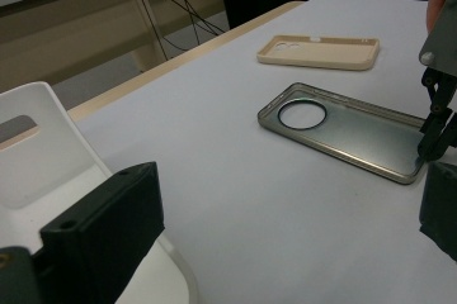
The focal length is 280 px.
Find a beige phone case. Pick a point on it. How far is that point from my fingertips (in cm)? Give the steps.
Where the fingertips would meet: pixel (292, 170), depth ≈ 11.4 cm
Beige phone case: pixel (320, 51), depth ≈ 41.2 cm
Ahead = object depth - fingertip depth = 41.2 - 11.4 = 29.8 cm
Right of the fingertips ≈ 6.8 cm
Down from the fingertips ≈ -15.9 cm
Straight-line distance = √(ahead² + right² + down²) = √(29.8² + 6.8² + (-15.9)²) = 34.5 cm
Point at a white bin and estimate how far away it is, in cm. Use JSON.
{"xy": [37, 146], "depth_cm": 25.6}
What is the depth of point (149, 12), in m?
1.483
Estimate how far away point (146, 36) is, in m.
1.548
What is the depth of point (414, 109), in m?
0.289
